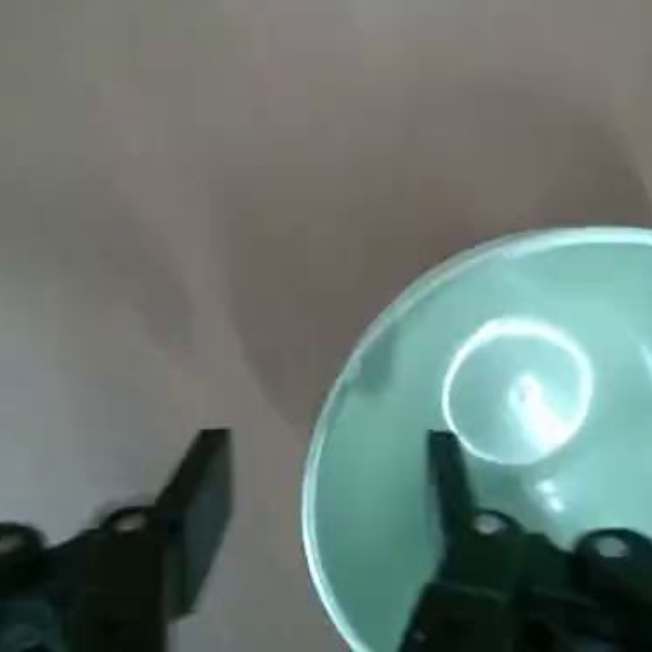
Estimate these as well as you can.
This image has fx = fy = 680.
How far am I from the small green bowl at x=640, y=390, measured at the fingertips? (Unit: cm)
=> 8.4 centimetres in a straight line.
